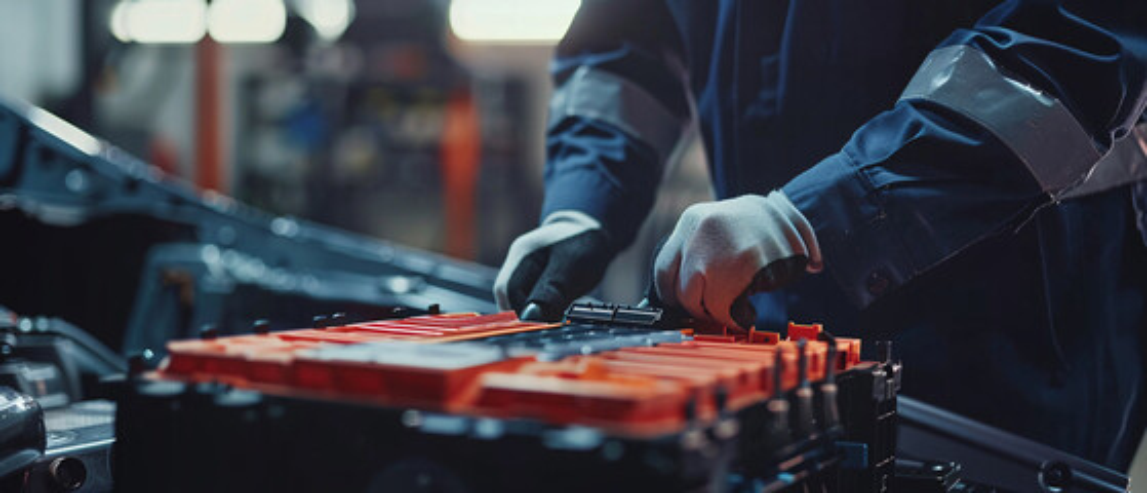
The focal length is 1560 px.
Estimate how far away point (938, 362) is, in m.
1.345
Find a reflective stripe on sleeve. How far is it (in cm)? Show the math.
Location: (1008, 114)
Edge pixels: (926, 60), (1090, 169)
Size in the image = sqrt((1090 - 926)**2 + (169 - 60)**2) = 197 px
Actual size ~ 14.7 cm
Depth = focal length * actual size / size in the image = 1560 * 14.7 / 197 = 116.4 cm
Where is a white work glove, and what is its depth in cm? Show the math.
Location: (733, 255)
Edge pixels: (655, 288), (811, 226)
Size in the image = sqrt((811 - 655)**2 + (288 - 226)**2) = 168 px
Actual size ~ 12.3 cm
Depth = focal length * actual size / size in the image = 1560 * 12.3 / 168 = 114.2 cm
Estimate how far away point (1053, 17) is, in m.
1.186
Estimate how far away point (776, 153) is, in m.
1.374
